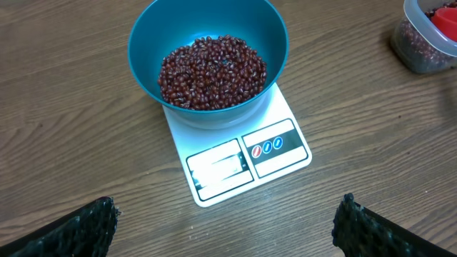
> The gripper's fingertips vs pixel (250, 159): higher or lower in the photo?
lower
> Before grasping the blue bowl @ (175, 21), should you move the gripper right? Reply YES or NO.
NO
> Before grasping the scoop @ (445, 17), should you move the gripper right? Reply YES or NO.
YES
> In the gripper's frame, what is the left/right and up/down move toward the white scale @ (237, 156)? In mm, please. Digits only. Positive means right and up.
[10, -82]
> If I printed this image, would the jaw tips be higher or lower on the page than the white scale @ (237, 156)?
lower
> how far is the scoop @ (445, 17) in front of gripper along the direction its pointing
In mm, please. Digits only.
268
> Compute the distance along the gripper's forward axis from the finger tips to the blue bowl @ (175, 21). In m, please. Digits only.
0.249
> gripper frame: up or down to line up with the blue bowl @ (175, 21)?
up
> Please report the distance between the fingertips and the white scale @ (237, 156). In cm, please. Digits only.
18.8
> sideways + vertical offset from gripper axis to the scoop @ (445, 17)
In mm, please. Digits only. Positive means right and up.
[285, 71]
